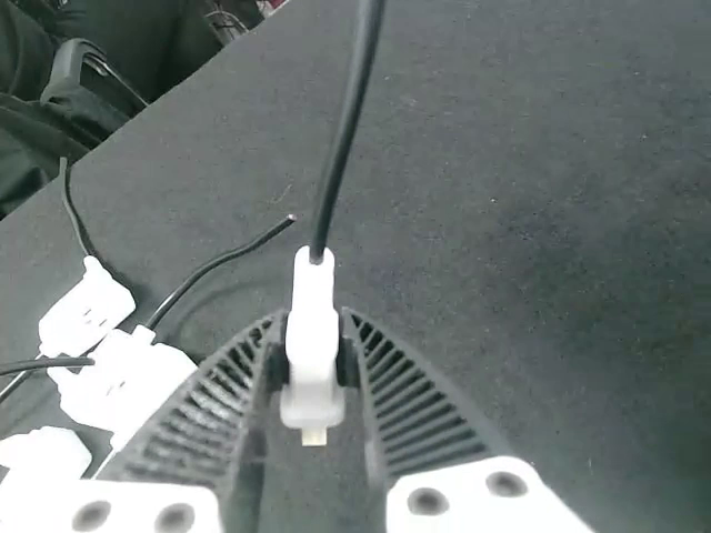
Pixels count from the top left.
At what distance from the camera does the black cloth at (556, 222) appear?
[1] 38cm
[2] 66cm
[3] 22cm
3
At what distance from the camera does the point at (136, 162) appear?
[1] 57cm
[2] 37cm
2
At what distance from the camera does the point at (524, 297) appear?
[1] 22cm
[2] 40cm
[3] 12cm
1
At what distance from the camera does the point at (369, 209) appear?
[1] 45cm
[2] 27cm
2
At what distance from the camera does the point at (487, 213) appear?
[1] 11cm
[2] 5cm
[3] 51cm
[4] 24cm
4
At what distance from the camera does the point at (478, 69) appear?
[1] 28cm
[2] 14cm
1
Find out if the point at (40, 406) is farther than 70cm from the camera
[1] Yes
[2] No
2
